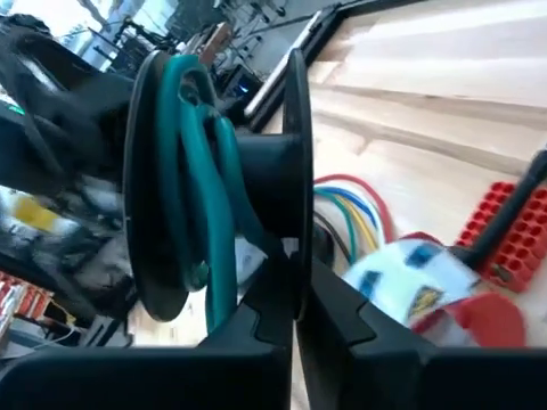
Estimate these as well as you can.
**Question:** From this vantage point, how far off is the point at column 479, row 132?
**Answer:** 0.311 m

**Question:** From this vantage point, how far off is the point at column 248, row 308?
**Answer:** 0.068 m

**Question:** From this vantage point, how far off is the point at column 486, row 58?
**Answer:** 0.350 m

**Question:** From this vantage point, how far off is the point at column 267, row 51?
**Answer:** 4.197 m

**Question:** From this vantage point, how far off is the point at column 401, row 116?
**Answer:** 0.404 m

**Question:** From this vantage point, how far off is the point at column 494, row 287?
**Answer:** 0.229 m

